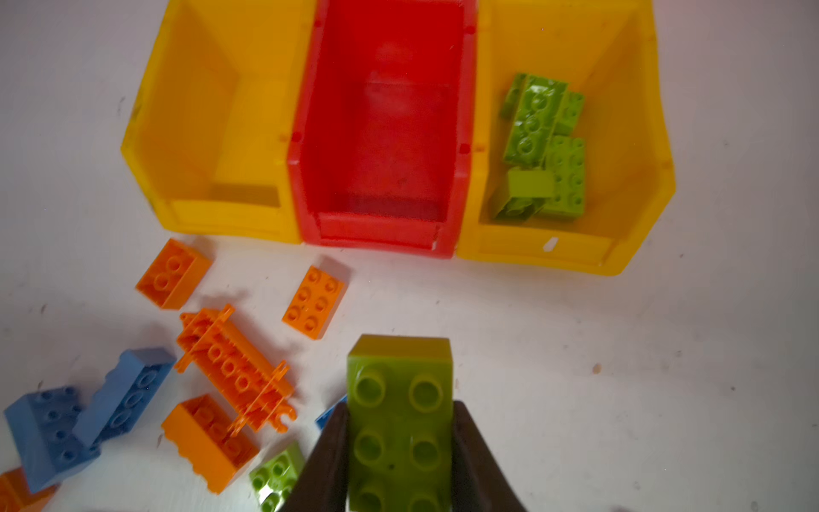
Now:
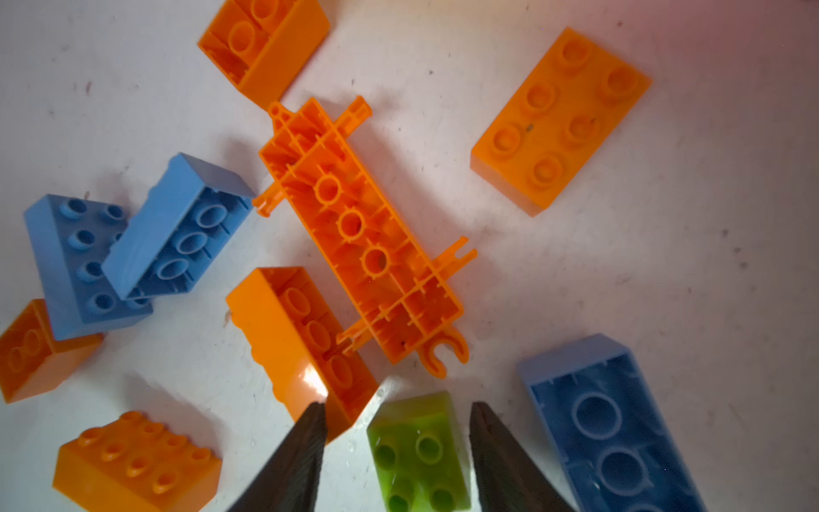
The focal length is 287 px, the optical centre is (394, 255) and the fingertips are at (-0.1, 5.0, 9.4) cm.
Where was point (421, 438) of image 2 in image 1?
[273, 467]
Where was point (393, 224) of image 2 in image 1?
[249, 361]
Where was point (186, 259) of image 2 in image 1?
[129, 409]
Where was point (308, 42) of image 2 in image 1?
[200, 273]
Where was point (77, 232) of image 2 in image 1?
[48, 413]
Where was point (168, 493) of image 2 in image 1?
out of view
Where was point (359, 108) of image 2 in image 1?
[228, 309]
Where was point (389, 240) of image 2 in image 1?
[249, 369]
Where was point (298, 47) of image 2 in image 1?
[195, 278]
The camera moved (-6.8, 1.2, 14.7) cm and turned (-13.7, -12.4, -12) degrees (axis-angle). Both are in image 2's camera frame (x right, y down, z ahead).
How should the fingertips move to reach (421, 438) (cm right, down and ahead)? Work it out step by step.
Same point in image 1: (273, 467)
Lens distortion: small
With the camera's turn undone = (273, 467) rotated by (13.7, 12.4, 12) degrees = (323, 348)
Shift in x = 323 - 421 = -98 px
Pixels from centre = 323 - 394 = -71 px
Depth = (focal length * move right - pixels from centre * move ahead) / shift = (287 * (-6.8) - (-71) * 14.7) / (-98) = (-1951.6 - (-1043.7)) / (-98) = -907.9 / (-98) = 9.3 cm
Right of the camera ~ 0.9 cm
Down from the camera ~ 5.6 cm
From the fingertips = (right, down, depth) - fingertips = (0.9, 5.6, 9.3) - (-0.1, 5.0, 9.4) = (1.0, 0.6, -0.1) cm
Between the fingers? yes
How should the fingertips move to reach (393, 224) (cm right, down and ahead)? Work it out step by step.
Same point in image 1: (249, 361)
Lens distortion: small
With the camera's turn undone = (249, 361) rotated by (13.7, 12.4, 12) degrees = (315, 261)
Shift in x = 315 - 393 = -78 px
Pixels from centre = 315 - 394 = -79 px
Depth = (focal length * move right - pixels from centre * move ahead) / shift = (287 * (-6.8) - (-79) * 14.7) / (-78) = (-1951.6 - (-1161.3)) / (-78) = -790.3 / (-78) = 10.1 cm
Right of the camera = (x - centre x) * depth / focal length = (393 - 394) * 10.1 / 287 = 0.0 cm
Down from the camera = (y - centre y) * depth / focal length = (224 - 255) * 10.1 / 287 = -1.1 cm
From the fingertips = (right, down, depth) - fingertips = (0.0, -1.1, 10.1) - (-0.1, 5.0, 9.4) = (0.1, -6.1, 0.7) cm
Between the fingers? no
